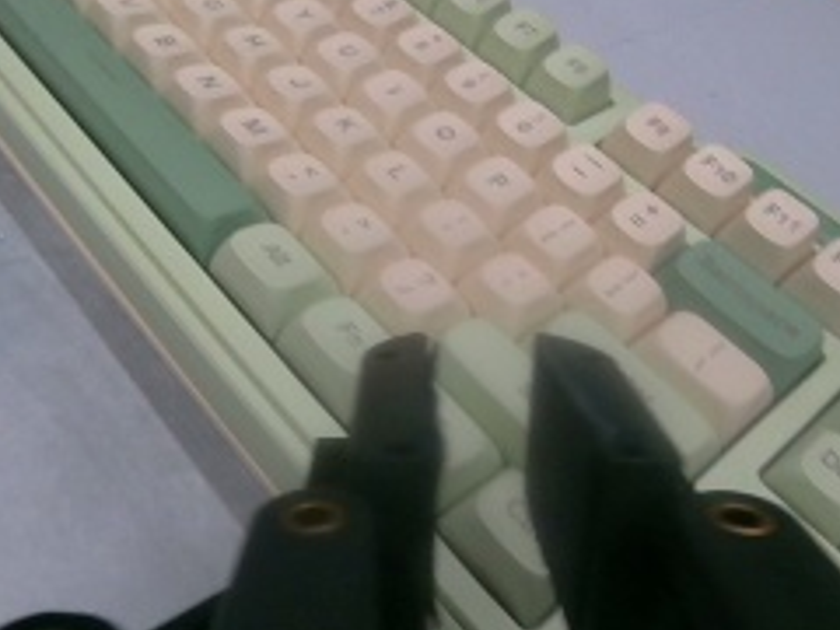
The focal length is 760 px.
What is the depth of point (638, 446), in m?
0.078
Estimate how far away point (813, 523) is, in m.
0.141
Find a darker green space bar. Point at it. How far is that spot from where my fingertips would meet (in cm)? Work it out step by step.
Where the fingertips would meet: pixel (478, 422), depth ≈ 11.2 cm
Darker green space bar: pixel (166, 159), depth ≈ 16.1 cm
Ahead = object depth - fingertip depth = 16.1 - 11.2 = 4.9 cm
Right of the fingertips ≈ -6.2 cm
Down from the fingertips ≈ -5.3 cm
Distance = √(ahead² + right² + down²) = √(4.9² + (-6.2)² + (-5.3)²) = 9.5 cm
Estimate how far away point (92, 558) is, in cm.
13.6
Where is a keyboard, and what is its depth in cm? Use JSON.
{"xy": [341, 159], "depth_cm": 17.2}
